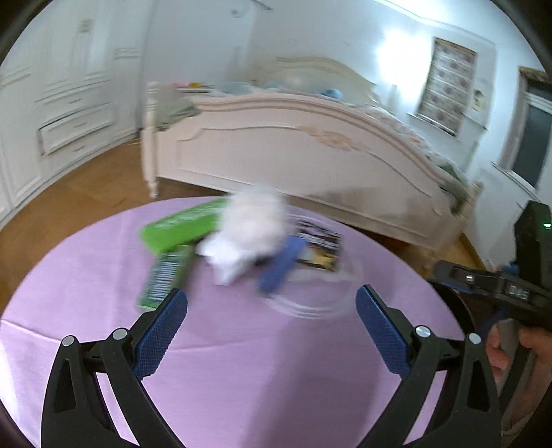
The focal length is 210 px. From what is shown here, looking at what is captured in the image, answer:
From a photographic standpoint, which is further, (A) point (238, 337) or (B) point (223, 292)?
(B) point (223, 292)

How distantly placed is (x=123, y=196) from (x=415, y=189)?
1725 millimetres

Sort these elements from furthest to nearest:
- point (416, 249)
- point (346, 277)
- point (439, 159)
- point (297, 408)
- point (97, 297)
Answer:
point (416, 249) > point (439, 159) > point (346, 277) > point (97, 297) > point (297, 408)

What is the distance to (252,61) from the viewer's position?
86.27 inches

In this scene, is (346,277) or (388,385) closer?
(388,385)

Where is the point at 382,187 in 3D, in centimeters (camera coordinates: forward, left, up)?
(94.9, -55.4, 21.4)

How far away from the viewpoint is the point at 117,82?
1312mm

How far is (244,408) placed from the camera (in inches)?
4.41

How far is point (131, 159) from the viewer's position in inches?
61.13

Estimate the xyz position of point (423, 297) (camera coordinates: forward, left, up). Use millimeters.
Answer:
(223, -205, -91)

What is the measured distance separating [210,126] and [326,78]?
2210 mm

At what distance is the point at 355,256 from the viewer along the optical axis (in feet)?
0.85

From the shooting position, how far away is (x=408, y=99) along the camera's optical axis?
204.7 centimetres

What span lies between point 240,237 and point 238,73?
10.082 feet

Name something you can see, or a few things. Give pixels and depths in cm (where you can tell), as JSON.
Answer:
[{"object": "crumpled white tissue", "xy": [248, 230], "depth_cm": 19.1}, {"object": "dark printed packet", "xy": [318, 246], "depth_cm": 26.1}, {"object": "clear round dish", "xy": [331, 292]}, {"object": "white bed", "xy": [293, 147], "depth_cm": 91.2}, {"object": "green wrapper", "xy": [165, 280], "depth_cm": 16.2}, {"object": "green box", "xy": [182, 223], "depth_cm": 21.1}]

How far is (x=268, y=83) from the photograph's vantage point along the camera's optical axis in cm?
227.5

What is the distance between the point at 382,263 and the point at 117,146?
99.38 inches

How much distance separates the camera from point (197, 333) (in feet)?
0.50
